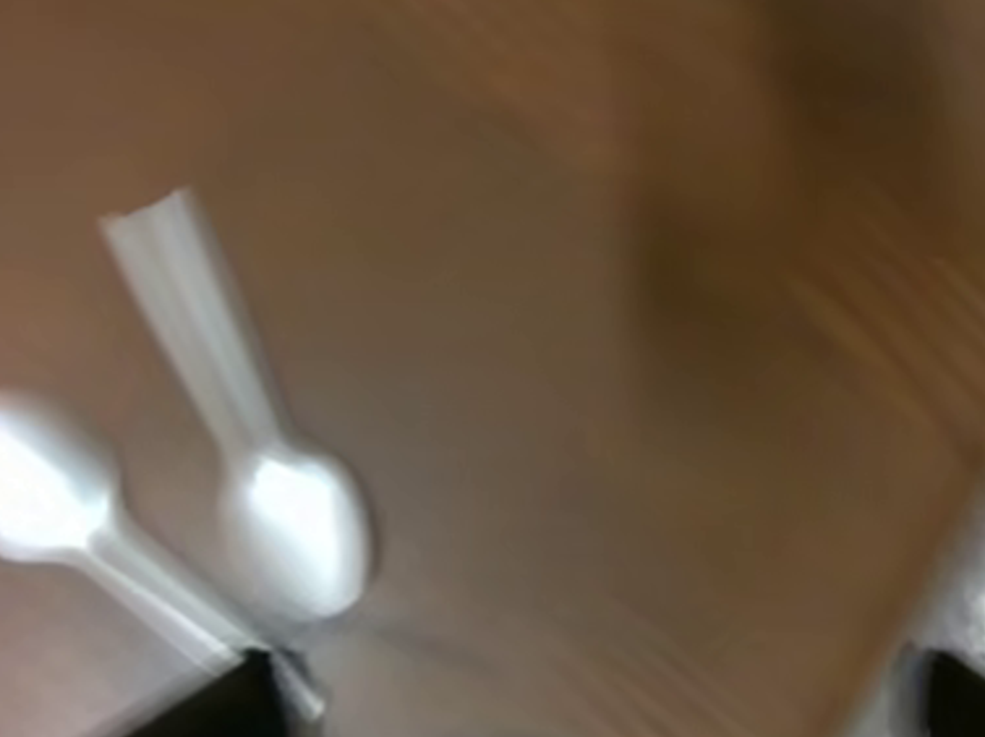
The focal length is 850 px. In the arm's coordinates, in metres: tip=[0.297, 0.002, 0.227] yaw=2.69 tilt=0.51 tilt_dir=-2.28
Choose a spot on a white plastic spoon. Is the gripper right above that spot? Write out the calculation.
White plastic spoon: pixel (293, 513)
Going straight down, the gripper lands at: (504, 503)
Error right in the image ≈ -0.081 m
Error up in the image ≈ -0.004 m
Image right, in the arm's axes = (cos(yaw), sin(yaw)) = (cos(2.69), sin(2.69)) = (-0.900, 0.436)
Image up, in the arm's axes = (-sin(yaw), cos(yaw)) = (-0.436, -0.900)
Move = error right · image right + error up · image up = -0.081 · (-0.900, 0.436) + (-0.004) · (-0.436, -0.900) = (0.075, -0.032) m
New position = tip + move = (0.297, 0.002) + (0.075, -0.032) = (0.372, -0.030) m
Distance to move = √(0.075² + (-0.032)²) = 0.082 m
Lined up (within 0.02 m)? 0.082 ≥ 0.02, so no
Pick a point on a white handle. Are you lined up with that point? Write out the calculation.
White handle: pixel (160, 239)
Going straight down, the gripper lands at: (504, 503)
Error right in the image ≈ -0.132 m
Error up in the image ≈ 0.100 m
Image right, in the arm's axes = (cos(yaw), sin(yaw)) = (cos(2.69), sin(2.69)) = (-0.900, 0.436)
Image up, in the arm's axes = (-sin(yaw), cos(yaw)) = (-0.436, -0.900)
Move = error right · image right + error up · image up = -0.132 · (-0.900, 0.436) + 0.100 · (-0.436, -0.900) = (0.075, -0.148) m
New position = tip + move = (0.297, 0.002) + (0.075, -0.148) = (0.372, -0.146) m
Distance to move = √(0.075² + (-0.148)²) = 0.166 m
Lined up (within 0.02 m)? 0.166 ≥ 0.02, so no
